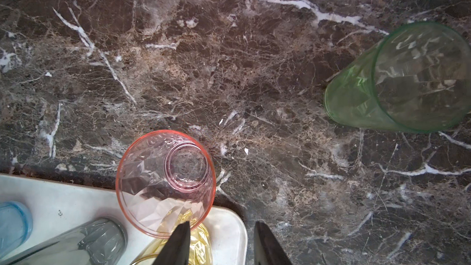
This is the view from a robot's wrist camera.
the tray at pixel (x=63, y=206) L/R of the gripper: left
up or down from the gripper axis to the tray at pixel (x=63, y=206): down
